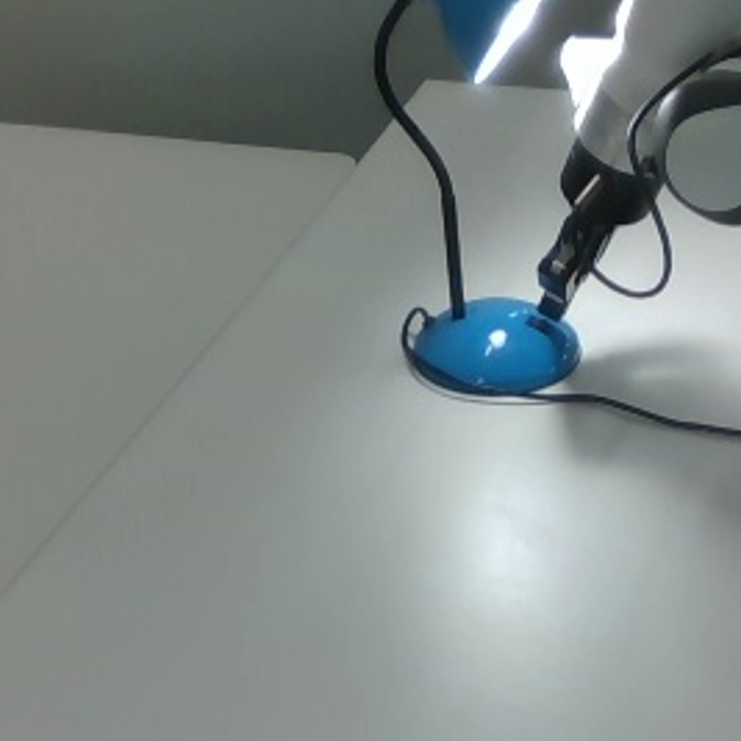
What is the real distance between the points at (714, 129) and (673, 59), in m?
0.11
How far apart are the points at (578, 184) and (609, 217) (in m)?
0.03
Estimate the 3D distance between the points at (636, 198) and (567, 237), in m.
0.06
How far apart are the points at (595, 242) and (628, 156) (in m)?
0.10
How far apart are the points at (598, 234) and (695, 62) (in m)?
0.18
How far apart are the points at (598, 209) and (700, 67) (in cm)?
14.3
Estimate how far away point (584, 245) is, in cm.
128.6
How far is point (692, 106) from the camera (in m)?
1.07
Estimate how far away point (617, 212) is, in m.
1.26
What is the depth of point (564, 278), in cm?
129.0
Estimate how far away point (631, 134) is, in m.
1.20
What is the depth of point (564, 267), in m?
1.29
